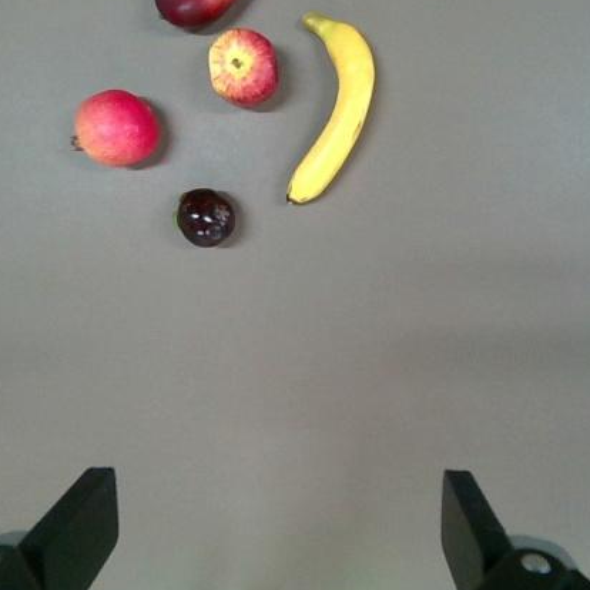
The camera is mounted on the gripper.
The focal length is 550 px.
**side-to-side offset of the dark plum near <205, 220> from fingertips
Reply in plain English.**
Lining my fingers up with the dark plum near <205, 220> takes a sideways move of 10.0 cm to the left.

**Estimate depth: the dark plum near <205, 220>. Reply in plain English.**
Relative to the camera, the dark plum near <205, 220> sits at a depth of 56.1 cm.

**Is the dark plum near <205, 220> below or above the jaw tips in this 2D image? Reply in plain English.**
The dark plum near <205, 220> appears above the jaw tips in the 2D image.

